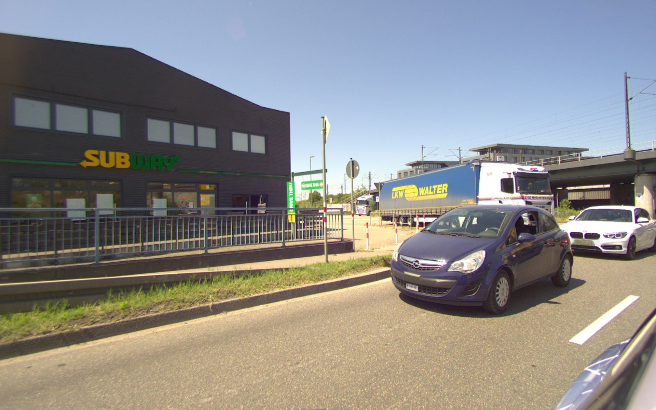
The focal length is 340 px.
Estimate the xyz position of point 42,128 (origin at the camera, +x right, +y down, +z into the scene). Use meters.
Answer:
(-10.68, -2.63, 12.88)

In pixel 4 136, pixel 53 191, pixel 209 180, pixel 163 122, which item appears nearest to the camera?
pixel 4 136

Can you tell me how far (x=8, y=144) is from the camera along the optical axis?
477 inches

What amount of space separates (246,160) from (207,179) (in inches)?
104

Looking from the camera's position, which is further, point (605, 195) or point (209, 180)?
point (605, 195)

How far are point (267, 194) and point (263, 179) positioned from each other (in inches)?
36.4

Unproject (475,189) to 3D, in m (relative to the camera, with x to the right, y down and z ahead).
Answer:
(9.17, -0.69, 20.55)

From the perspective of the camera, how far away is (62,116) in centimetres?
1336

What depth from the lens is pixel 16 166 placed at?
483 inches

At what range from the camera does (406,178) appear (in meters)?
28.3

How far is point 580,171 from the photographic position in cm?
4378

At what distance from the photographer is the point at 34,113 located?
12.8 metres

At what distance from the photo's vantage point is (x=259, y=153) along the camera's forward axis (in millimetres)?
19846

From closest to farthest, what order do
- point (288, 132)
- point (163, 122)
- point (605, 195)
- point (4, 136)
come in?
point (4, 136), point (163, 122), point (288, 132), point (605, 195)

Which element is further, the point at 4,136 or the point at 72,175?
the point at 72,175

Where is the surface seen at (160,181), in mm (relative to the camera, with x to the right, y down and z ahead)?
(-7659, -864, 15869)

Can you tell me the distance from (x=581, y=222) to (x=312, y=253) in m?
7.99

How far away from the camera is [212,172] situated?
17.6m

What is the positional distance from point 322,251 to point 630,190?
70382mm

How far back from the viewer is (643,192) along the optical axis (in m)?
36.1

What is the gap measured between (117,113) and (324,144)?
491 inches

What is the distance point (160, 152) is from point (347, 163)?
961 centimetres

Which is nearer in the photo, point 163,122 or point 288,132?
point 163,122
